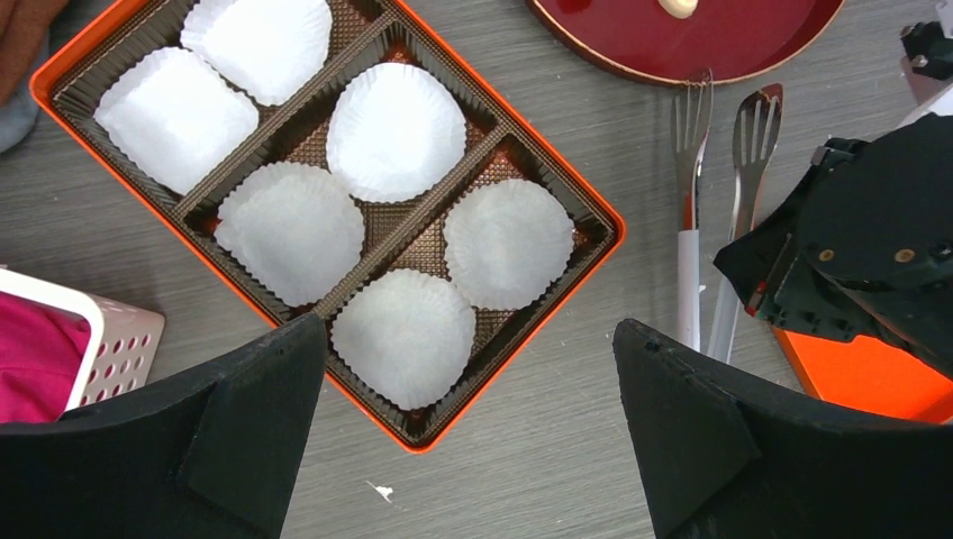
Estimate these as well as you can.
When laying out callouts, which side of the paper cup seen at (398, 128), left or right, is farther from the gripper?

Left

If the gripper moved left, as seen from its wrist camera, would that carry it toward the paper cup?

Yes

